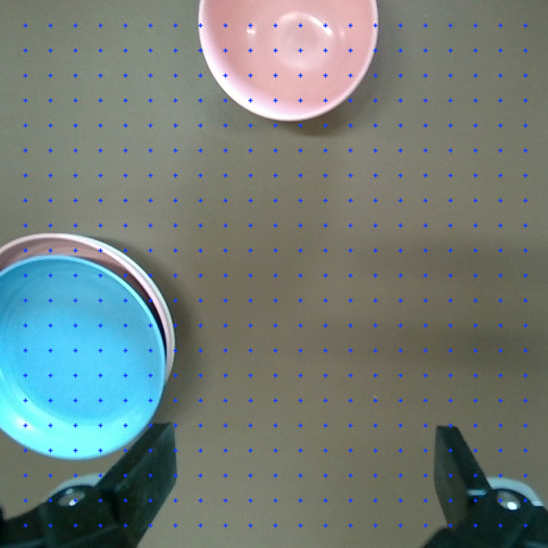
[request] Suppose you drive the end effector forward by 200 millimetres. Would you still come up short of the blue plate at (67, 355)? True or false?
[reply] True
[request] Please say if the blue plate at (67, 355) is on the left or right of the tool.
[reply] Left
